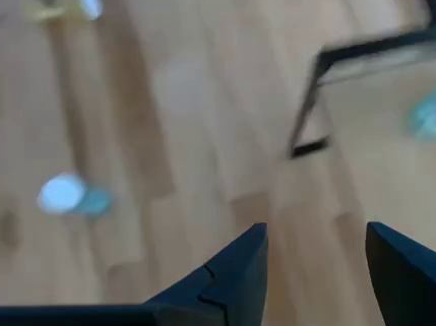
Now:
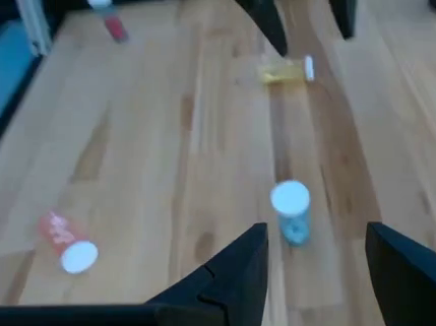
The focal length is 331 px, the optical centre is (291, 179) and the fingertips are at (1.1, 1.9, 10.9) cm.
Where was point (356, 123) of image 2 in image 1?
[150, 73]
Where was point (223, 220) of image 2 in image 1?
[21, 200]
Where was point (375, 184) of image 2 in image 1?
[169, 145]
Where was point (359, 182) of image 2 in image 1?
[154, 144]
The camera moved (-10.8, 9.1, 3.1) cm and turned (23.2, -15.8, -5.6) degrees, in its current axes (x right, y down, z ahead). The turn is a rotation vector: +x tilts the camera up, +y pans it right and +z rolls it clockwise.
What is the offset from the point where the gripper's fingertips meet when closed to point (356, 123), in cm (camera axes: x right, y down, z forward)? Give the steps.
Same point in image 1: (150, 73)
Lens distortion: small
Without the rotation = (150, 73) rotated by (-23.2, 15.8, 5.6) degrees = (257, 206)
Parallax in x = 257 − 356 = -99 px
Pixels from centre = 257 − 291 = -34 px
Depth = (focal length × move right − pixels from centre × move ahead) ÷ parallax = (331 × (-10.8) − (-34) × 3.1) ÷ (-99) = (-3574.8 − (-105.4)) ÷ (-99) = -3469.4 ÷ (-99) = 35.0 cm
Right of the camera = (x − centre x) × depth ÷ focal length = (356 − 291) × 35.0 ÷ 331 = 6.9 cm
Down from the camera = (y − centre y) × depth ÷ focal length = (123 − 179) × 35.0 ÷ 331 = -5.9 cm
From the fingertips = (right, down, depth) − fingertips = (6.9, -5.9, 35.0) − (1.1, 1.9, 10.9) = (5.8, -7.8, 24.1) cm
Between the fingers? no
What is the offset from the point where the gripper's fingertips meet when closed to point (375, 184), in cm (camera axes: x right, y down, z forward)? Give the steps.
Same point in image 1: (169, 145)
Lens distortion: small
Without the rotation = (169, 145) rotated by (-23.2, 15.8, 5.6) degrees = (261, 274)
Parallax in x = 261 − 375 = -114 px
Pixels from centre = 261 − 291 = -30 px
Depth = (focal length × move right − pixels from centre × move ahead) ÷ parallax = (331 × (-10.8) − (-30) × 3.1) ÷ (-114) = (-3574.8 − (-93)) ÷ (-114) = -3481.8 ÷ (-114) = 30.5 cm
Right of the camera = (x − centre x) × depth ÷ focal length = (375 − 291) × 30.5 ÷ 331 = 7.7 cm
Down from the camera = (y − centre y) × depth ÷ focal length = (184 − 179) × 30.5 ÷ 331 = 0.5 cm
From the fingertips = (right, down, depth) − fingertips = (7.7, 0.5, 30.5) − (1.1, 1.9, 10.9) = (6.6, -1.4, 19.6) cm
Between the fingers? no
